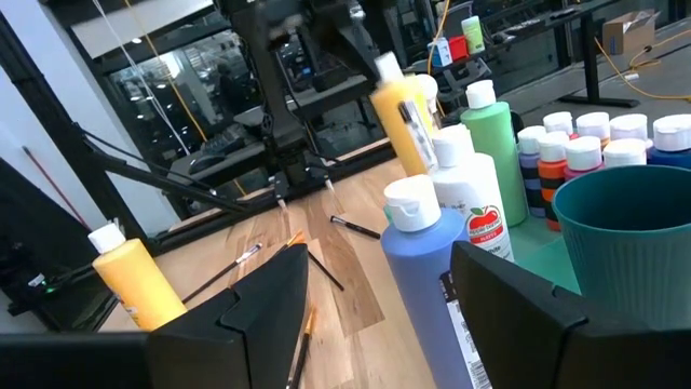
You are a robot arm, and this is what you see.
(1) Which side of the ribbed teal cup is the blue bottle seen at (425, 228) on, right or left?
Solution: left
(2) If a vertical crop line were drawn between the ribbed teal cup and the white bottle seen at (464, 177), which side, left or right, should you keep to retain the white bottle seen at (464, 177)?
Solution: left
